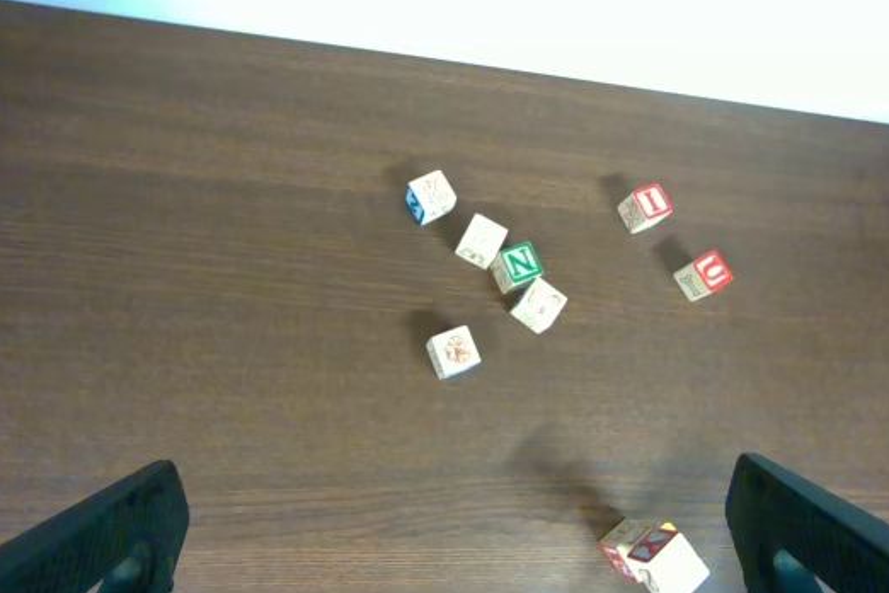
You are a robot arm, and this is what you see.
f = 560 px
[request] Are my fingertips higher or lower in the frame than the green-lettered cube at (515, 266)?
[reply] lower
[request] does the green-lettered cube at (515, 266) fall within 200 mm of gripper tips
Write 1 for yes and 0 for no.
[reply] 0
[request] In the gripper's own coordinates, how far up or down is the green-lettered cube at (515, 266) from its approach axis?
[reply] down: 107 mm
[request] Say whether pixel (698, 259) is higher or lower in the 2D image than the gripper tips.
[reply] higher
